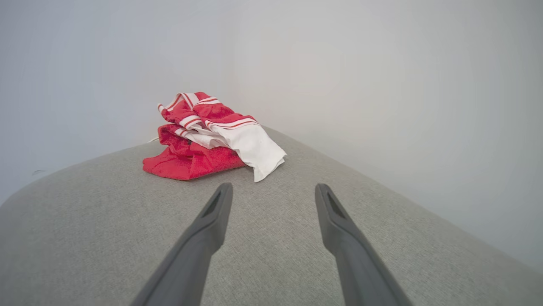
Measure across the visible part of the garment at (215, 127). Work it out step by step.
Real span ≈ 23.1 cm
Opposite edges: (171, 102), (280, 164)
Span in the image = √((280 - 171)² + (164 - 102)²) = 125 px
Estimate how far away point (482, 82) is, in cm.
34.0
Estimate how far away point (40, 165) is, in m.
0.649
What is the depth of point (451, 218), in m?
0.432
